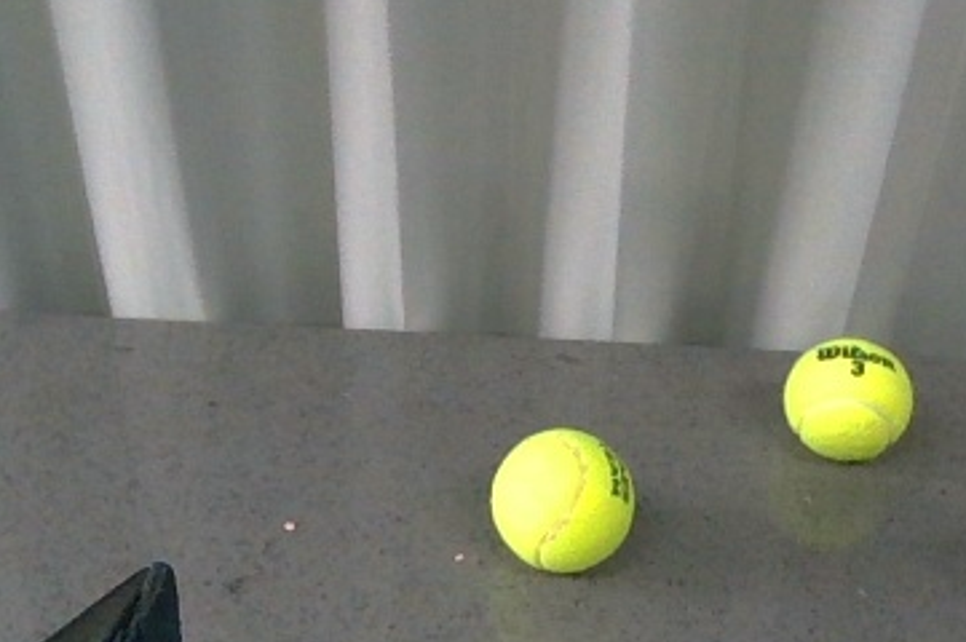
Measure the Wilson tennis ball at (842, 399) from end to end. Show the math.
Real size ≈ 6.8 cm
Endpoints: (785, 399), (913, 399)
Size in the image = 913 − 785 = 128 px
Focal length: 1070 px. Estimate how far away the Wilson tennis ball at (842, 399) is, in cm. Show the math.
Depth = focal length × real size ÷ size in the image = 1070 × 6.8 ÷ 128 = 56.8 cm
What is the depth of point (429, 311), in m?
0.713
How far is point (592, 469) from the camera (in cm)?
48.5
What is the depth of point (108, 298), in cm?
72.8
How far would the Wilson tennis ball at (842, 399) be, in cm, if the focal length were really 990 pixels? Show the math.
Depth = focal length × real size ÷ size in the image = 990 × 6.8 ÷ 128 = 52.6 cm
